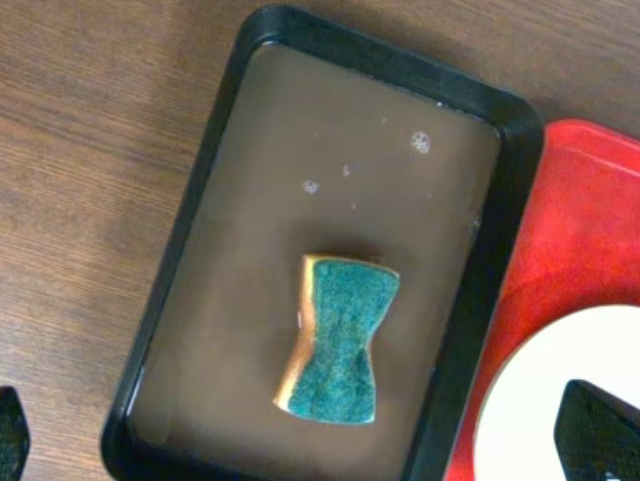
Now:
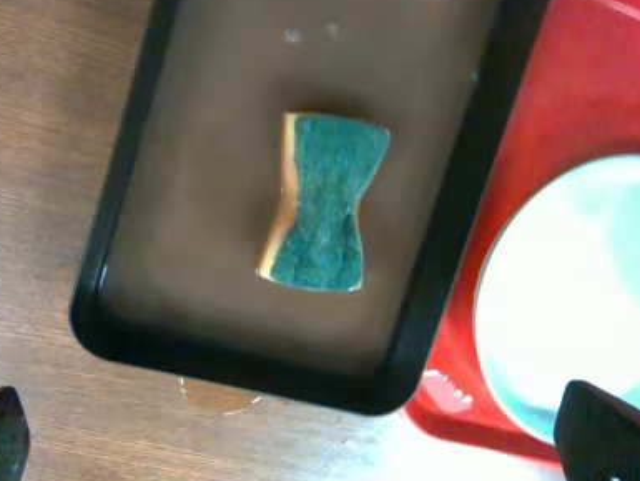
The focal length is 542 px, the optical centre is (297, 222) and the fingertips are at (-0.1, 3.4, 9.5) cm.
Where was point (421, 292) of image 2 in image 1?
[432, 423]
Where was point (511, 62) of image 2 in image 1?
[509, 209]
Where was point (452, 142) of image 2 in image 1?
[457, 282]
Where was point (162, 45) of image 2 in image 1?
[200, 190]
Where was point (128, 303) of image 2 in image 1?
[153, 431]
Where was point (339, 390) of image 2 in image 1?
out of view
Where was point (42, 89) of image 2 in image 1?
[90, 230]
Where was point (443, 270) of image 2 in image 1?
[453, 401]
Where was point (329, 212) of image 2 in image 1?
[343, 348]
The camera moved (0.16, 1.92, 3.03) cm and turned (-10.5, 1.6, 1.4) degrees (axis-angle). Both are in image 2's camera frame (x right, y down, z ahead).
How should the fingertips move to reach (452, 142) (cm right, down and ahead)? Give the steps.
Match in image 1: (457, 282)
Lens distortion: small
Without the rotation = (457, 282) rotated by (10.5, -1.6, -1.4) degrees = (440, 179)
Disparity in y = 179 - 142 = 37 px
Pixels from centre = 179 - 222 = -43 px
Depth = (focal length * move down - pixels from centre * move ahead) / disparity = (542 * 1.92 - (-43) * 3.03) / 37 = (1040.64 - (-130.29)) / 37 = 1170.93 / 37 = 31.6 cm
Right of the camera = (x - centre x) * depth / focal length = (452 - 297) * 31.6 / 542 = 9.0 cm
Down from the camera = (y - centre y) * depth / focal length = (142 - 222) * 31.6 / 542 = -4.7 cm
Offset = (right, down, depth) - fingertips = (9.0, -4.7, 31.6) - (-0.1, 3.4, 9.5) = (9.1, -8.1, 22.1) cm
Is that point where the fingertips would close? no
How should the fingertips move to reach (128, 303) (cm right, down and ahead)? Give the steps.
Match in image 1: (153, 431)
Lens distortion: small
Without the rotation = (153, 431) rotated by (10.5, -1.6, -1.4) degrees = (148, 328)
Disparity in y = 328 - 303 = 25 px
Pixels from centre = 328 - 222 = 106 px
Depth = (focal length * move down - pixels from centre * move ahead) / disparity = (542 * 1.92 - 106 * 3.03) / 25 = (1040.64 - 321.18) / 25 = 719.46 / 25 = 28.8 cm
Right of the camera = (x - centre x) * depth / focal length = (128 - 297) * 28.8 / 542 = -9.0 cm
Down from the camera = (y - centre y) * depth / focal length = (303 - 222) * 28.8 / 542 = 4.3 cm
Offset = (right, down, depth) - fingertips = (-9.0, 4.3, 28.8) - (-0.1, 3.4, 9.5) = (-8.9, 0.9, 19.3) cm
Is that point where the fingertips would close? no
